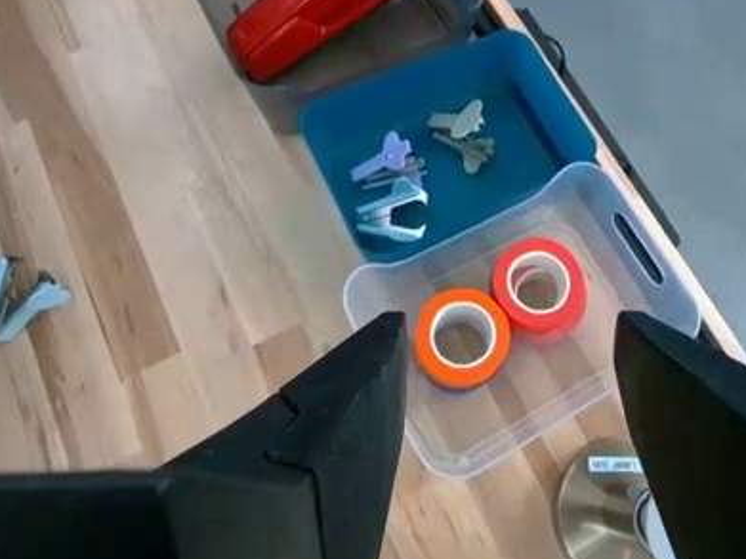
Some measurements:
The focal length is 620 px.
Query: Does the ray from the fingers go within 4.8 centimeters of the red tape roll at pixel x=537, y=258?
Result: no
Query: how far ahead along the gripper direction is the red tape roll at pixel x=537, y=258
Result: Close to 11.5 inches.
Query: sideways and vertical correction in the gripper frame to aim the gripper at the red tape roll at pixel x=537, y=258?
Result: Move the gripper 1.6 inches to the right and 4.4 inches down.
